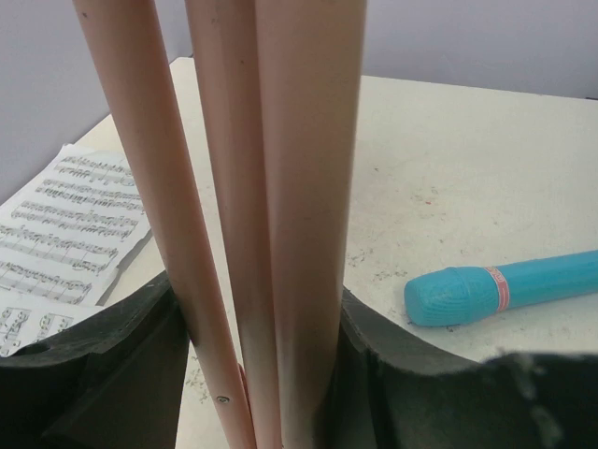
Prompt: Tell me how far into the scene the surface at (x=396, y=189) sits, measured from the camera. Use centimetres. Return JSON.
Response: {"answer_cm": 45.9}

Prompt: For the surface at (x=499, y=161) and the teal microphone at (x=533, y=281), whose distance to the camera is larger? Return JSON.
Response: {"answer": "surface at (x=499, y=161)"}

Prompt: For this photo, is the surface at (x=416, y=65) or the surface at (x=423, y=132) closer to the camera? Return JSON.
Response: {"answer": "surface at (x=423, y=132)"}

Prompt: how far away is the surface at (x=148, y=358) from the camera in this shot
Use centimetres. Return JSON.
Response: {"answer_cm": 8.9}

